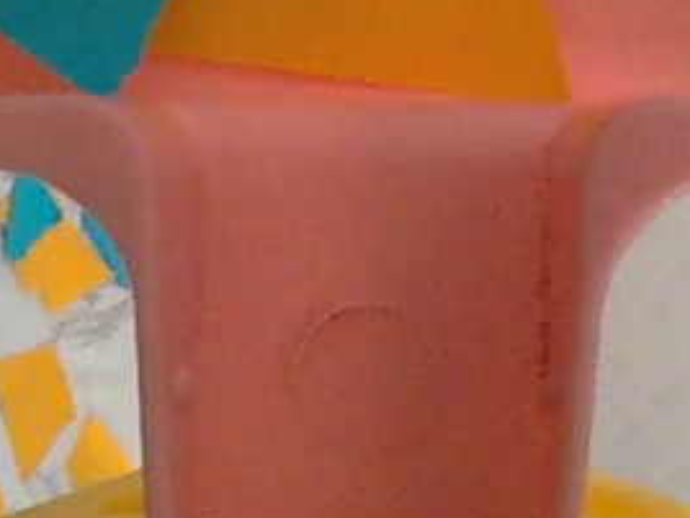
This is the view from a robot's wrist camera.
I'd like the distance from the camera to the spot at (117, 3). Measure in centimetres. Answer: 8.0 cm.
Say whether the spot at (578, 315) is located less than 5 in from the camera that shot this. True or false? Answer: True.
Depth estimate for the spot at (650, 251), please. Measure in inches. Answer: 33.4 in.
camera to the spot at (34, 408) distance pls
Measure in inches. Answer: 21.8 in.
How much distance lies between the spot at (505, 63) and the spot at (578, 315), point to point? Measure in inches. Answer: 1.3 in.
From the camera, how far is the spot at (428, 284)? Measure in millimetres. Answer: 56 mm.
